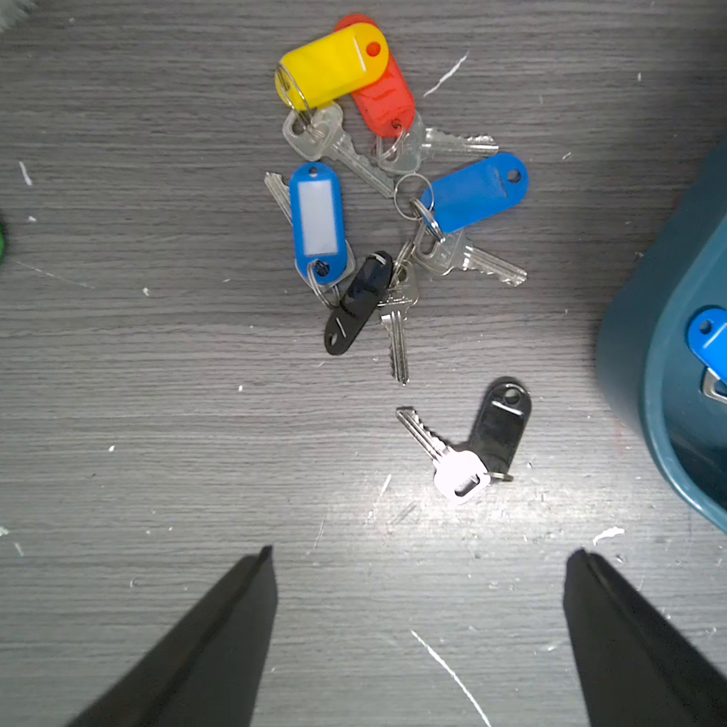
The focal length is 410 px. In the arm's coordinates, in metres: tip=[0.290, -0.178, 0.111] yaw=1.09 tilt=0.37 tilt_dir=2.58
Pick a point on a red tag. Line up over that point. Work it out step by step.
Red tag: pixel (383, 99)
Spot straight below the gripper: (404, 443)
Error right in the image ≈ -0.008 m
Error up in the image ≈ 0.141 m
Image right, in the arm's axes = (cos(yaw), sin(yaw)) = (cos(1.09), sin(1.09)) = (0.462, 0.887)
Image up, in the arm's axes = (-sin(yaw), cos(yaw)) = (-0.887, 0.462)
Move = error right · image right + error up · image up = -0.008 · (0.462, 0.887) + 0.141 · (-0.887, 0.462) = (-0.129, 0.058) m
New position = tip + move = (0.290, -0.178) + (-0.129, 0.058) = (0.161, -0.120) m
Length of the move = √((-0.129)² + 0.058²) = 0.141 m
Lined up before moving (within 0.02 m)? 0.141 ≥ 0.02, so no
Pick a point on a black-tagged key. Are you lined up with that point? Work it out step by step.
Black-tagged key: pixel (367, 289)
Spot straight below the gripper: (404, 443)
Error right in the image ≈ -0.015 m
Error up in the image ≈ 0.068 m
Image right, in the arm's axes = (cos(yaw), sin(yaw)) = (cos(1.09), sin(1.09)) = (0.462, 0.887)
Image up, in the arm's axes = (-sin(yaw), cos(yaw)) = (-0.887, 0.462)
Move = error right · image right + error up · image up = -0.015 · (0.462, 0.887) + 0.068 · (-0.887, 0.462) = (-0.067, 0.018) m
New position = tip + move = (0.290, -0.178) + (-0.067, 0.018) = (0.223, -0.160) m
Length of the move = √((-0.067)² + 0.018²) = 0.069 m
Lined up (within 0.02 m)? 0.069 ≥ 0.02, so no
